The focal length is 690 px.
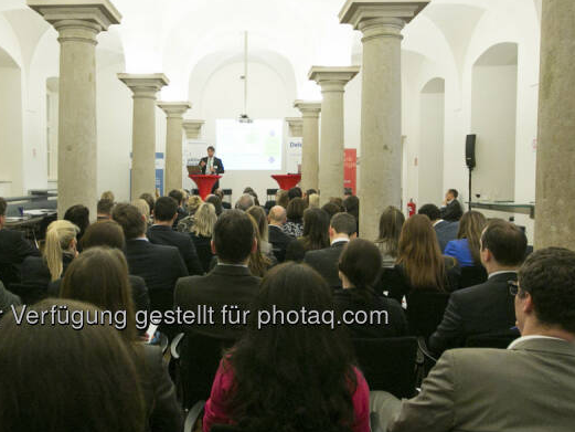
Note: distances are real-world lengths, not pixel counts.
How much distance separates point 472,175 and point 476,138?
0.73 m

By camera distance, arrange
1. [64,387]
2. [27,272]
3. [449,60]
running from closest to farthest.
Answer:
[64,387], [27,272], [449,60]

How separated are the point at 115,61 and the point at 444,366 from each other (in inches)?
701

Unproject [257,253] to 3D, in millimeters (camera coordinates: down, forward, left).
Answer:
(245, 4506, 201)

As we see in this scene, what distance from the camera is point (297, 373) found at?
6.57ft

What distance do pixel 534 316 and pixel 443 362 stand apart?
0.31m

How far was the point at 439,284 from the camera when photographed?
4.24 metres

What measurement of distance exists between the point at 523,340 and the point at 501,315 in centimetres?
127

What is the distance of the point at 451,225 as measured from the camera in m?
6.18

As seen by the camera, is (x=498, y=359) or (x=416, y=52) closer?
(x=498, y=359)

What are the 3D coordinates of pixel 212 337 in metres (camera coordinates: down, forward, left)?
(0.52, 2.95, 0.33)

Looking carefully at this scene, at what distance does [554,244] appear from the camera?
8.99ft

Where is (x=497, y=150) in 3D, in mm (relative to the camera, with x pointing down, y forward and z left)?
(-1237, 13917, -3939)

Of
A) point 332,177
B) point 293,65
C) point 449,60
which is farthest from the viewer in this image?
point 293,65

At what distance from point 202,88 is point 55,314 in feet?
68.0

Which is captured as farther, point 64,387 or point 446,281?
point 446,281

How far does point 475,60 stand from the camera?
13.6 meters

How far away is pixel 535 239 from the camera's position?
2872mm

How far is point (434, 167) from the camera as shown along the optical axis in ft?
59.6

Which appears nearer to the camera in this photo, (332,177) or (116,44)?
(332,177)

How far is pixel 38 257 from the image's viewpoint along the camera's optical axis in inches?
165

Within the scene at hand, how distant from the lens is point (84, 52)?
7.39 m

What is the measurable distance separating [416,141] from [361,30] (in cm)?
1041
